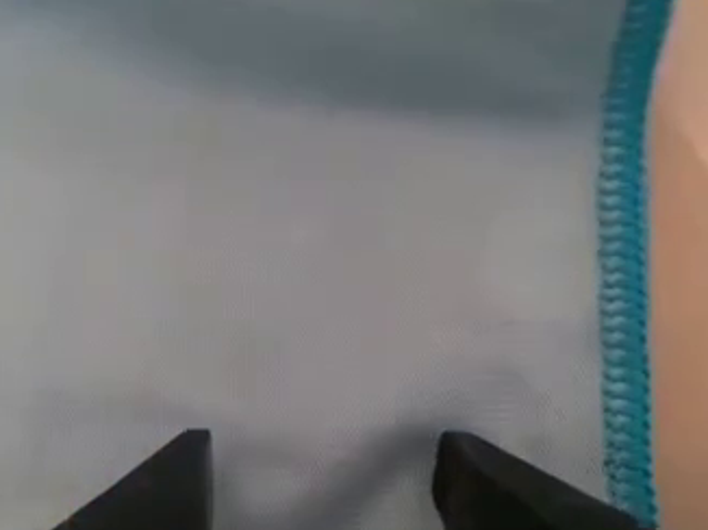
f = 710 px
Looking down the gripper's axis, how far ahead of the tips is the towel near x=324, y=461? Use cm. 0.8 centimeters
